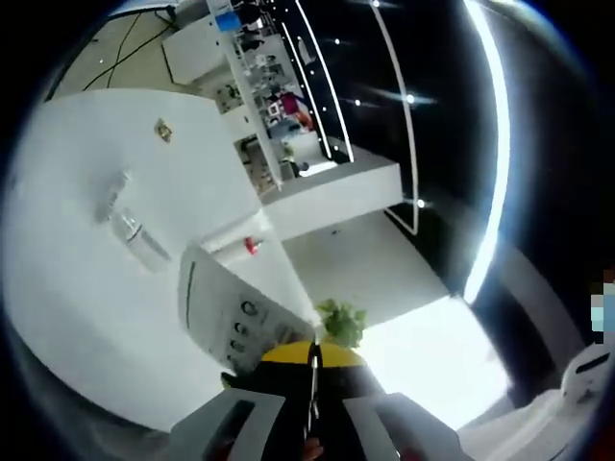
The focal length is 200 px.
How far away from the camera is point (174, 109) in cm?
38.0

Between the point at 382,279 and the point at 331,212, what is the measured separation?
4.120 feet

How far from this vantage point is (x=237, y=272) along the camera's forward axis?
1.929ft

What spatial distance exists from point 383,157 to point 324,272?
6.922 feet

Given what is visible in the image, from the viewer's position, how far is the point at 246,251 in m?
0.424

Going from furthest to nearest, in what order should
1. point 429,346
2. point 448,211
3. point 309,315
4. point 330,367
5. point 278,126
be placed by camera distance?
point 278,126, point 448,211, point 429,346, point 309,315, point 330,367

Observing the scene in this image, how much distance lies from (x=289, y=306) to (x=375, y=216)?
339.7 cm

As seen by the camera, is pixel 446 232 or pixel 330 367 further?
pixel 446 232

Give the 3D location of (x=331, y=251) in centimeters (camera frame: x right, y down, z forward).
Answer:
(24.8, -0.1, 356.6)

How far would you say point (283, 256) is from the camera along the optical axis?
131.0 centimetres

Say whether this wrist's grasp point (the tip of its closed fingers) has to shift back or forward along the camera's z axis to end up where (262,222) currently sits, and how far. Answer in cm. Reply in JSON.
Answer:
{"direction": "forward", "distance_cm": 28.1}

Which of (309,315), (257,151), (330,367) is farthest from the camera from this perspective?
(257,151)

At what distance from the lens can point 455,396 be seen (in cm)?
142.1

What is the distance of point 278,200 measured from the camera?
272.4 centimetres

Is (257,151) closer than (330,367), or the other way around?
(330,367)

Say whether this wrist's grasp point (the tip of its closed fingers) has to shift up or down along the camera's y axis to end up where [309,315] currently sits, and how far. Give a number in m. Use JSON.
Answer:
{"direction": "down", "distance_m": 0.423}

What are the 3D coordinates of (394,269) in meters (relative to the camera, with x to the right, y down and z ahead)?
(1.189, 0.278, 2.960)

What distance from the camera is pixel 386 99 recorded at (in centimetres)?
246.0

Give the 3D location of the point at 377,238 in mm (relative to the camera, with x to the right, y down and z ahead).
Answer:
(1073, -224, 3516)

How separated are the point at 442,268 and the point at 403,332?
4.080 ft

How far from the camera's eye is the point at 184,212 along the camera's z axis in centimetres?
39.5

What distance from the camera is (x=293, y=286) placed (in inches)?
50.35

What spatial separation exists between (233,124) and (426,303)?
3239 millimetres

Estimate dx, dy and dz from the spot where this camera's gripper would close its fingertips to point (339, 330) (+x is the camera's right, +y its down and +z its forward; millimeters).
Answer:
(131, 399, 961)

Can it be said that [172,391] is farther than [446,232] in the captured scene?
No

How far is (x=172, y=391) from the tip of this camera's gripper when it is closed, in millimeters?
270

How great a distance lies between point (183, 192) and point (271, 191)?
8.768 ft
